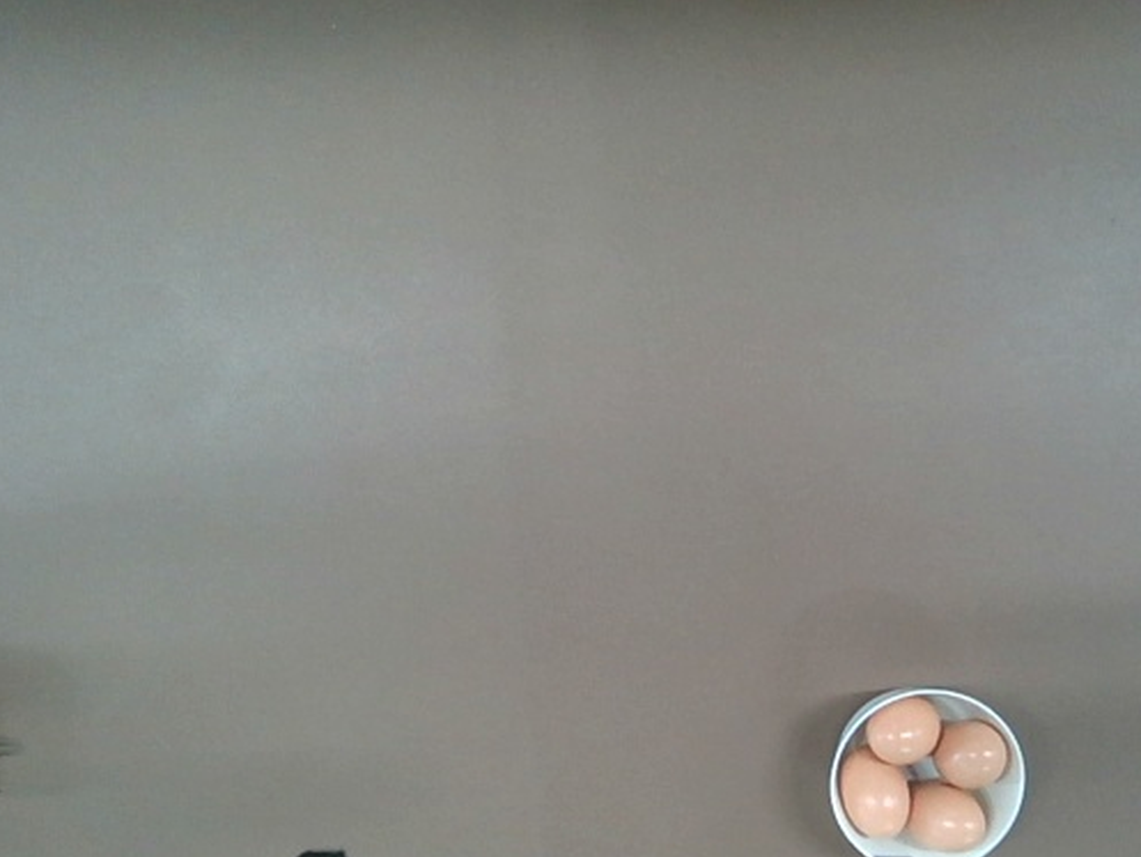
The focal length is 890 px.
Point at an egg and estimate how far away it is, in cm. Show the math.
Location: (871, 784)
Opposite edges: (841, 775), (908, 818)
Apparent size = √((908 − 841)² + (818 − 775)²) = 80 px
True size ≈ 4.7 cm
Distance = focal length × true size / apparent size = 890 × 4.7 / 80 = 52.3 cm
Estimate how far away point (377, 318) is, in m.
0.554
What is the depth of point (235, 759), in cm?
59.1
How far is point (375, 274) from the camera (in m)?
0.551
